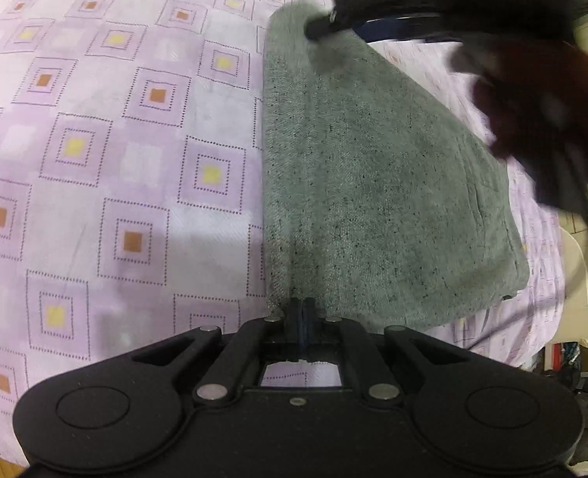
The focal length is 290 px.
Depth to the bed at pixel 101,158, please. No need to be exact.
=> 5 inches
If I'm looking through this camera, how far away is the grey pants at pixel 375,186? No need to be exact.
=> 7 inches
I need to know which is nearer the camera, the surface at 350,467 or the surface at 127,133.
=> the surface at 350,467
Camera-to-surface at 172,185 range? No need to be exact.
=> 6 inches
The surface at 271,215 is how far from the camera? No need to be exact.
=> 6 inches
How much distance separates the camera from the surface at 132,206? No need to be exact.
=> 5 inches
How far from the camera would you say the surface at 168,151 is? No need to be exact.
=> 6 inches
